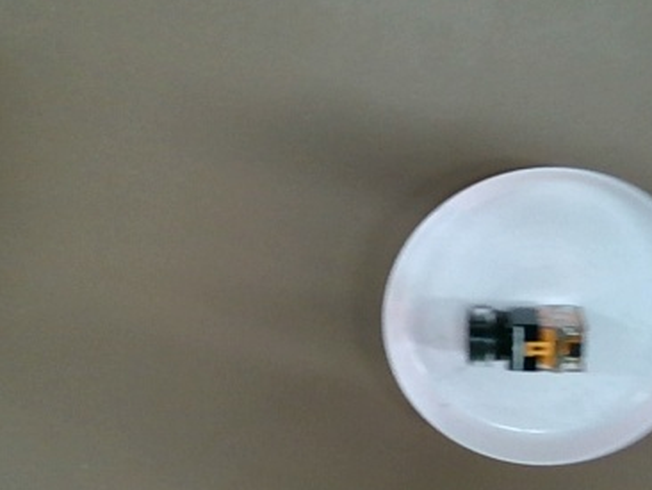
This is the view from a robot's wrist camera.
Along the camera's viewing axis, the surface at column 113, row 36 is 42.7 cm out.
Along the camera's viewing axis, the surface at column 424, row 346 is 42.3 cm out.
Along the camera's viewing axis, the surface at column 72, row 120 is 44.6 cm out.
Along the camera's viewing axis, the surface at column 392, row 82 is 39.9 cm out.
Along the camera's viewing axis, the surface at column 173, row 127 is 43.3 cm out.
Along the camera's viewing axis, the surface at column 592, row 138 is 38.2 cm out.
